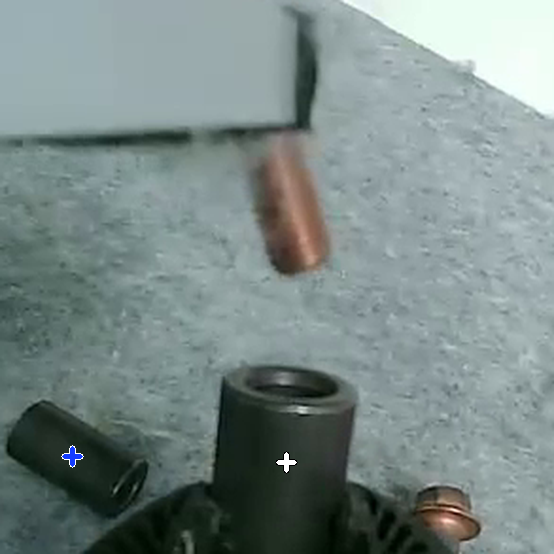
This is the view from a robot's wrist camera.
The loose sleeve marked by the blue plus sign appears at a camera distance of 22 cm.
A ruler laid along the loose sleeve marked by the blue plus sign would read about 4 cm.
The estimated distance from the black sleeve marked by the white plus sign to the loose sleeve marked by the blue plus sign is 12 cm.
